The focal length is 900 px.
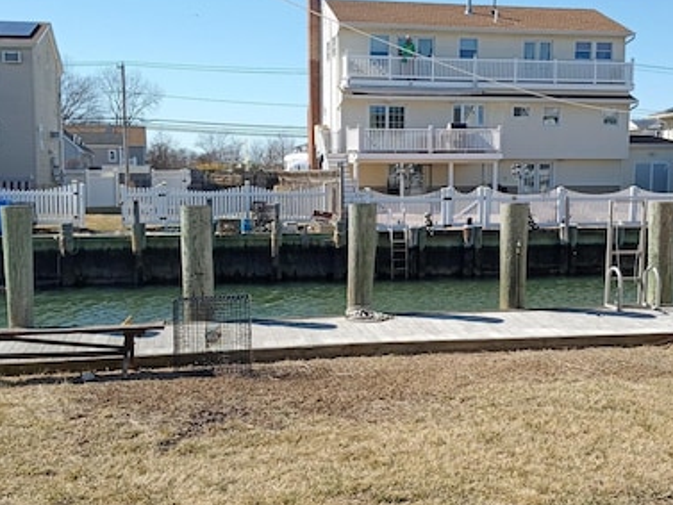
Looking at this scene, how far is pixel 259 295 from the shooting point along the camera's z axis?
20625 mm

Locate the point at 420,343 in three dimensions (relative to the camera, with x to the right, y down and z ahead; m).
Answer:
(0.89, 0.97, 9.49)

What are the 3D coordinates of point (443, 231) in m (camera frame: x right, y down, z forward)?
(2.77, -0.55, 23.01)

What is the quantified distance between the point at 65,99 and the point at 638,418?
80.6 meters

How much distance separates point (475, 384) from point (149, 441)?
285cm

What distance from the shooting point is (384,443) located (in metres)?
5.82

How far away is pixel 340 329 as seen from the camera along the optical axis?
10.2 meters

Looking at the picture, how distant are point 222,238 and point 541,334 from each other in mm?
13531

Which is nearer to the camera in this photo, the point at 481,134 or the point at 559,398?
the point at 559,398

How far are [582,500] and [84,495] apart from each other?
107 inches

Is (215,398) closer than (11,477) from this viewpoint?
No

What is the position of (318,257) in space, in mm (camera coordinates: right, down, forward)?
(-435, 135, 22485)

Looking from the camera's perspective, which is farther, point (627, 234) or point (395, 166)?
point (395, 166)

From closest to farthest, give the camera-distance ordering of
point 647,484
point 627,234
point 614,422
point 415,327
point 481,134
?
point 647,484, point 614,422, point 415,327, point 627,234, point 481,134

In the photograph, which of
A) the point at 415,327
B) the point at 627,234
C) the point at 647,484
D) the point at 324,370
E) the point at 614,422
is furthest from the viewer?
the point at 627,234

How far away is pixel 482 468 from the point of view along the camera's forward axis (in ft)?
17.2

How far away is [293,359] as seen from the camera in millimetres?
9073

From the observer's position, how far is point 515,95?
116ft

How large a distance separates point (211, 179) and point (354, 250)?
119 feet

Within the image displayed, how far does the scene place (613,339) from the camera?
9.62m

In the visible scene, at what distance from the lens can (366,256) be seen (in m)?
11.7

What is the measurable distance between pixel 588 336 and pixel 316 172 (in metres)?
26.6

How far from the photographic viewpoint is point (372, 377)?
797 centimetres
